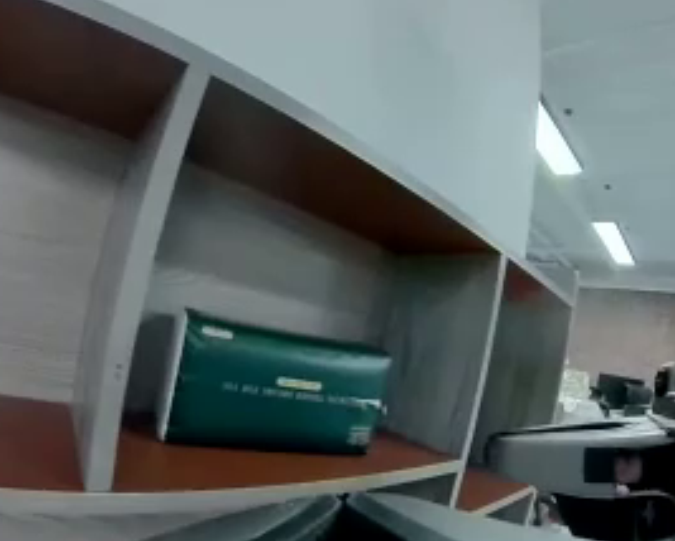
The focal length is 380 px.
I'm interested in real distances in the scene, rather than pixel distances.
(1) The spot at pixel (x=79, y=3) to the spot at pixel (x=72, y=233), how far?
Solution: The distance is about 0.165 meters.
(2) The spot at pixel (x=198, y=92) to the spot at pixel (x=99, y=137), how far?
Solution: The distance is about 0.139 meters.
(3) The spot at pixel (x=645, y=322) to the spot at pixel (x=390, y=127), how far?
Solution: The distance is about 4.556 meters.
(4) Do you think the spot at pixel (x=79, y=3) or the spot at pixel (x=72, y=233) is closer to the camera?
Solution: I'd say the spot at pixel (x=79, y=3).
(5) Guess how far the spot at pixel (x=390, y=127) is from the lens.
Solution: That's 0.437 meters.
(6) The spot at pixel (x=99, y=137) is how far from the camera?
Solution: 0.255 meters.
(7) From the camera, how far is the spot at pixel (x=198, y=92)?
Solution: 0.172 meters from the camera.
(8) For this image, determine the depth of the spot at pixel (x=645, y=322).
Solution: I'd say 3.498 meters.
